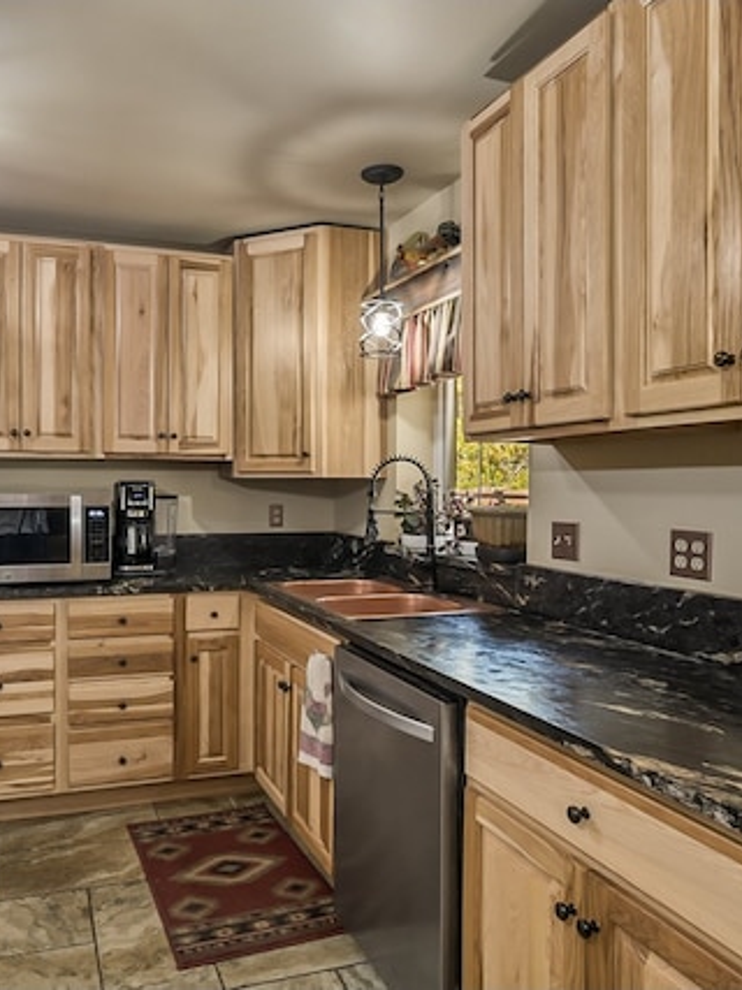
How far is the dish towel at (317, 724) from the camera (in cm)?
223.2
